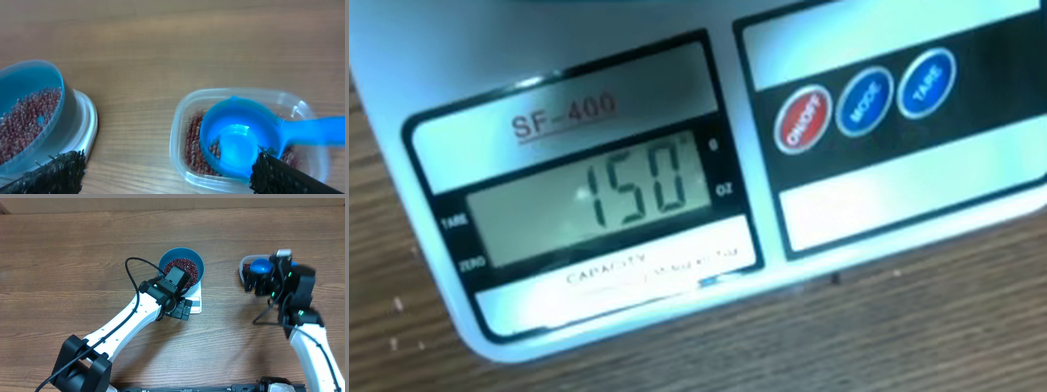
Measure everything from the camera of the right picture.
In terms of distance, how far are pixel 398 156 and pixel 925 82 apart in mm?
117

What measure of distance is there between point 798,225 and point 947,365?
0.214 feet

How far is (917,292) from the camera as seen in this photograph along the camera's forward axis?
183 mm

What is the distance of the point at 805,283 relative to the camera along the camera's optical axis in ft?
0.59

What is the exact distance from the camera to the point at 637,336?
17.7cm

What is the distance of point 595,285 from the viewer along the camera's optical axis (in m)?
0.16

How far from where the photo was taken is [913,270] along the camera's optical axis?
0.596ft

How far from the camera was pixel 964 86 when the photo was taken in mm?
158

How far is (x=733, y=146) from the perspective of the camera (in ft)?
0.51

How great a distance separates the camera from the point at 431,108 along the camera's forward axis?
0.14 metres

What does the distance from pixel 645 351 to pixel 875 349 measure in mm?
63

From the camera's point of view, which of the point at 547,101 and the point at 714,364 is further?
the point at 714,364

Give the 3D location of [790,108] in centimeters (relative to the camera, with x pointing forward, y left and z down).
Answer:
(15.4, -2.0, -1.9)

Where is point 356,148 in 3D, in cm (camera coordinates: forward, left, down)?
(16.4, 8.3, -1.2)

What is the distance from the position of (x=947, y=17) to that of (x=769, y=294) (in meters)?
0.08

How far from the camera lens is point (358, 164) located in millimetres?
164

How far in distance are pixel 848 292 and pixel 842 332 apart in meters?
0.01

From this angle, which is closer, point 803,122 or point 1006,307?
point 803,122

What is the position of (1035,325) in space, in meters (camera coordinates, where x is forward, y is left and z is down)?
(0.187, -0.093, 0.036)

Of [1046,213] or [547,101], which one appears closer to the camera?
[547,101]
